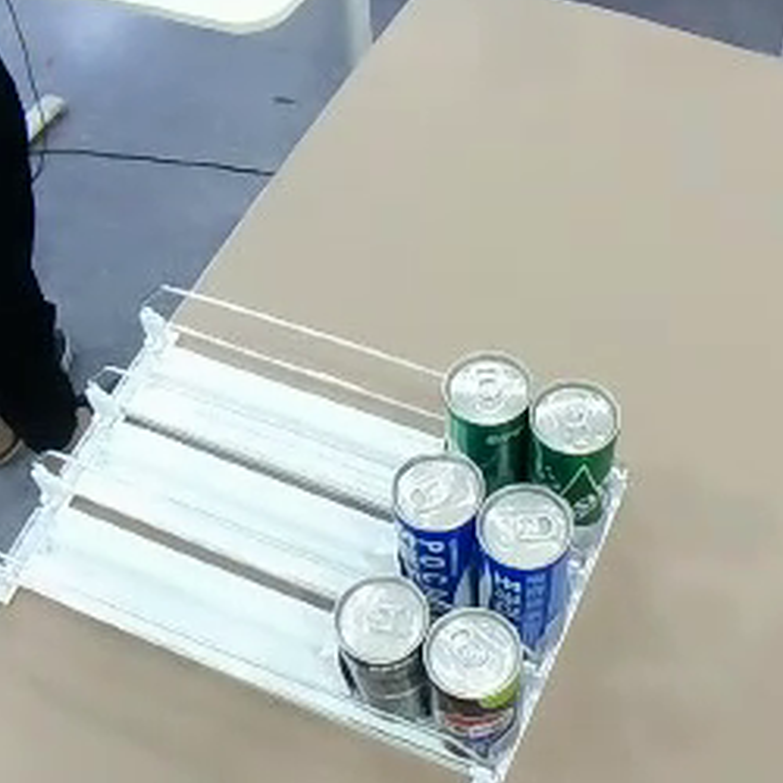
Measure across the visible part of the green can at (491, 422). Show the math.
Physical size ~ 4.5 cm
Opposite edges: (449, 422), (527, 422)
Size in the image = 527 - 449 = 78 px
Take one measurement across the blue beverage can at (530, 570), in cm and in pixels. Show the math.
Physical size ~ 4.4 cm
Opposite edges: (487, 570), (568, 570)
Size in the image = 568 - 487 = 81 px
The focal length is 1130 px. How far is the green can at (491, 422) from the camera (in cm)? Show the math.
Distance from the camera = focal length * physical size / size in the image = 1130 * 4.5 / 78 = 65.2 cm
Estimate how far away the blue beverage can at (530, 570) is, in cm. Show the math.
Distance from the camera = focal length * physical size / size in the image = 1130 * 4.4 / 81 = 61.4 cm
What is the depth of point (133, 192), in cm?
217.9
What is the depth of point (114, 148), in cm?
222.2
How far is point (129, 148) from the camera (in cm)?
222.2
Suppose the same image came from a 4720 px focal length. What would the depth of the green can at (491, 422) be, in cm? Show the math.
Distance from the camera = focal length * physical size / size in the image = 4720 * 4.5 / 78 = 272.3 cm
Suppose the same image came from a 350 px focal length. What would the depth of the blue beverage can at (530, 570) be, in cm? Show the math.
Distance from the camera = focal length * physical size / size in the image = 350 * 4.4 / 81 = 19.0 cm
